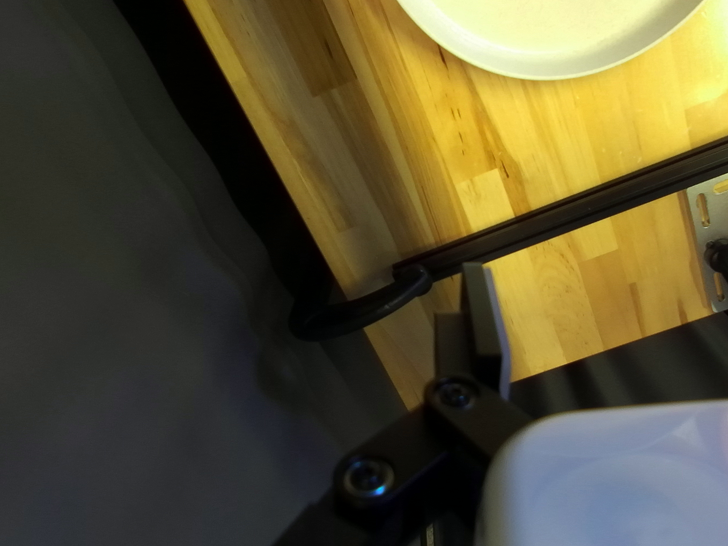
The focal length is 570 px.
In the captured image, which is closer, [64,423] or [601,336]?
[64,423]

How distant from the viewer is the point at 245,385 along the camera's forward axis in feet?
1.493

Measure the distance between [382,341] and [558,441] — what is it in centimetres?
43.1

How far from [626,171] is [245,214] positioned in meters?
0.308

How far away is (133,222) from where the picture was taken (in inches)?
16.89

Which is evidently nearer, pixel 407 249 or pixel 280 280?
pixel 407 249

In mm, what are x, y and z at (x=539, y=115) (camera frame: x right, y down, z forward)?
(128, -114, 409)

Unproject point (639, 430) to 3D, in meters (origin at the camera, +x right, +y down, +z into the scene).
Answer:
(0.037, 0.021, 0.072)

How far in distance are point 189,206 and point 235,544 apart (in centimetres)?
26.3

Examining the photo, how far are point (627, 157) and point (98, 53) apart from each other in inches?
15.45

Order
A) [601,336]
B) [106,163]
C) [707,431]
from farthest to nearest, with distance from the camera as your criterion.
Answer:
1. [601,336]
2. [106,163]
3. [707,431]

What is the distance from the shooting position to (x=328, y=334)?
17.92 inches

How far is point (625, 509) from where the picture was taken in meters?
0.063

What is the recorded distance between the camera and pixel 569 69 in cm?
38.2

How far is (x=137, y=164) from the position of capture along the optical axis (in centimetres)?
45.6

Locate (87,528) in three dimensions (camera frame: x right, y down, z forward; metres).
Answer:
(-0.144, 0.134, 0.311)

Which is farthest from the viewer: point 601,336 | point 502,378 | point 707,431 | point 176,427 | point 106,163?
point 601,336

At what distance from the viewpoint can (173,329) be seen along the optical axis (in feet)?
1.373

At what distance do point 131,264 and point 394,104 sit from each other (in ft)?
0.704

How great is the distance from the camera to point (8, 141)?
1.192 feet

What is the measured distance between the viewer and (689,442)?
0.229 ft

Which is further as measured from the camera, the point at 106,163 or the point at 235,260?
the point at 235,260

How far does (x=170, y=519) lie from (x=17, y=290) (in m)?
0.159
